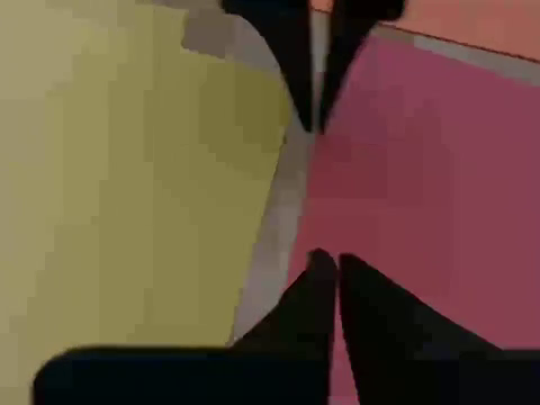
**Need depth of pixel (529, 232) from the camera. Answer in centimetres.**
Around 22.2 centimetres.

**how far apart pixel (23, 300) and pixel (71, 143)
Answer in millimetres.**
86 millimetres

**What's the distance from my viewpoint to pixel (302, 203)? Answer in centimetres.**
It's roughly 21.2 centimetres from the lens.

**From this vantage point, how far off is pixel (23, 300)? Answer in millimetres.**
Around 177 millimetres.

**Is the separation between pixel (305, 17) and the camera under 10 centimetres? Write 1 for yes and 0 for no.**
0

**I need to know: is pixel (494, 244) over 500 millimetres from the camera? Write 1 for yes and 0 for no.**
0

